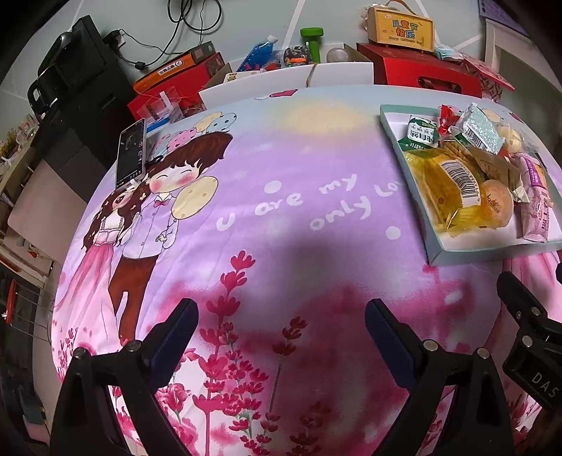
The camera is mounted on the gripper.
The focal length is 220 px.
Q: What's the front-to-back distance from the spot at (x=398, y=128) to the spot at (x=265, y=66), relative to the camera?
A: Roughly 24.9 centimeters.
